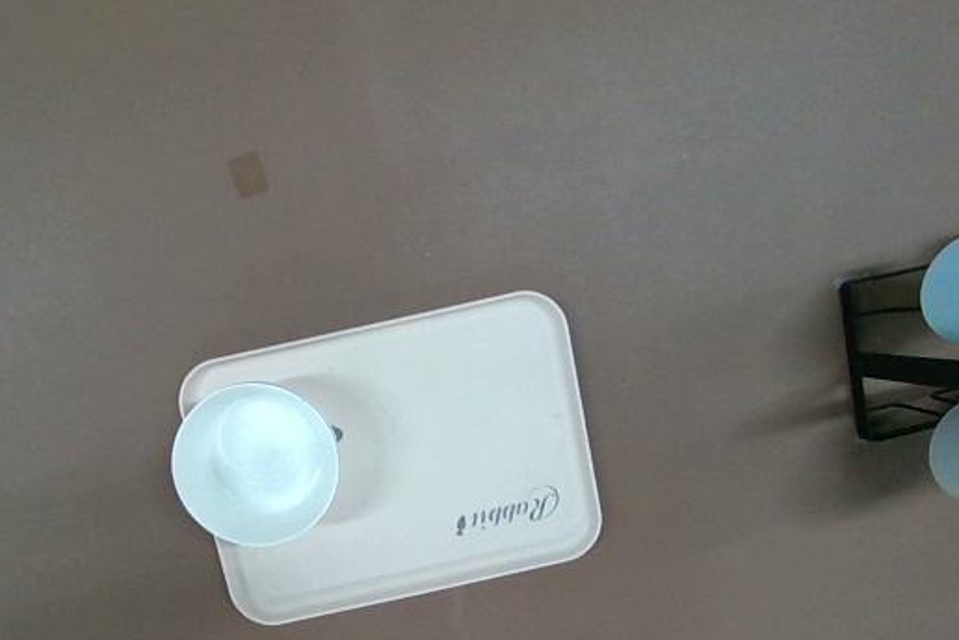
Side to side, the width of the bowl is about 12.0 centimeters.
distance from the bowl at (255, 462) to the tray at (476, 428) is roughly 17.4 centimeters
